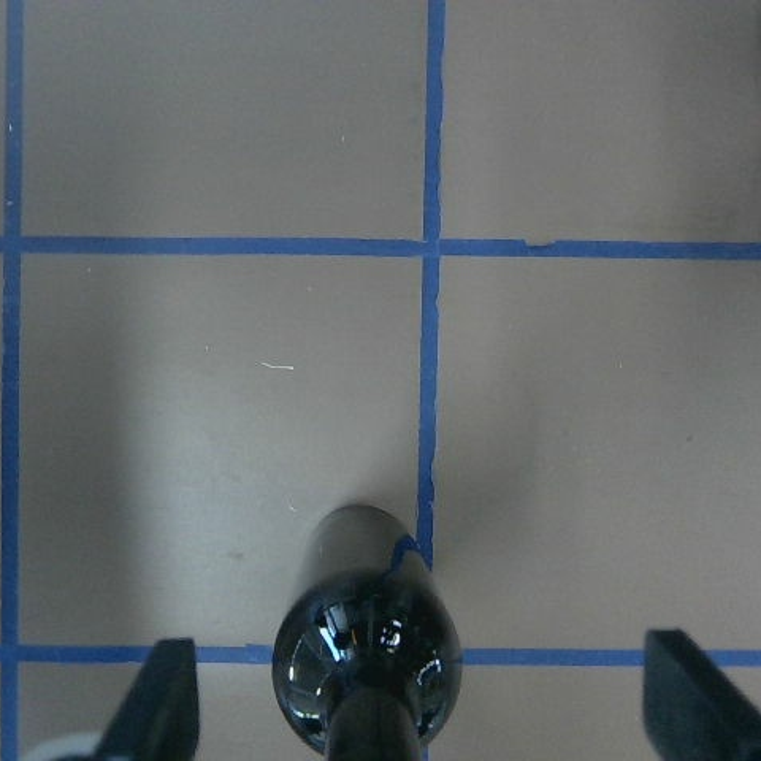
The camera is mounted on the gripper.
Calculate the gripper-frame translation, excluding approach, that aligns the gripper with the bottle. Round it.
Left 1 cm and down 5 cm.
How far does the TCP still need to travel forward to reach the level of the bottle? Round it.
9 cm.
